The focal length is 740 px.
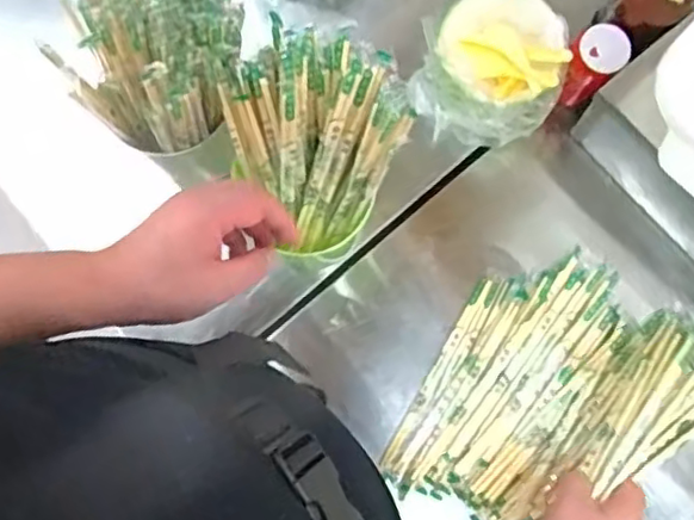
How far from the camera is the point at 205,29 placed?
51.0 centimetres

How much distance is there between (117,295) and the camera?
46.0 centimetres

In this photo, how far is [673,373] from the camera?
0.610 metres

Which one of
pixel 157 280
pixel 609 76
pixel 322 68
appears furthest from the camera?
pixel 609 76

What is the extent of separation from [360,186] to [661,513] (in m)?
0.395

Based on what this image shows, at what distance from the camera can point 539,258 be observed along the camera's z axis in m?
0.684

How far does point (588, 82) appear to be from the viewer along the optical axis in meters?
0.661

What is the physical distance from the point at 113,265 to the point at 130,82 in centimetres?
17.8

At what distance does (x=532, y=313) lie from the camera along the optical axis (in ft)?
2.160

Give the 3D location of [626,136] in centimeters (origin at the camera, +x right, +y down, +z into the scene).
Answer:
(24.3, -10.7, 64.1)

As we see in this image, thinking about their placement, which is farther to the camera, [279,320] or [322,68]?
[279,320]

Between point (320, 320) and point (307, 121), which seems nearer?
point (307, 121)

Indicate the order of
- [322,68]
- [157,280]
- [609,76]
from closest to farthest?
[157,280]
[322,68]
[609,76]

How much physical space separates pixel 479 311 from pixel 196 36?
0.348m

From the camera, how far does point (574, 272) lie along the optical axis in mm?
666

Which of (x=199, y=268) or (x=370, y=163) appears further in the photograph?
(x=370, y=163)

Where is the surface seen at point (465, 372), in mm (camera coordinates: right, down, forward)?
(106, 100, 656)

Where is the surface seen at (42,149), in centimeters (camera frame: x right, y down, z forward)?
(-33.2, -12.0, 80.4)

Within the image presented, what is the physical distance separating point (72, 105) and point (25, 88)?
0.048m

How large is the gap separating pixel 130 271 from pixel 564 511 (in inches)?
13.71

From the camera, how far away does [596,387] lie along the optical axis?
0.653m

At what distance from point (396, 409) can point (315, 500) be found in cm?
32.8

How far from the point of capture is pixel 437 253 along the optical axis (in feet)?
2.284
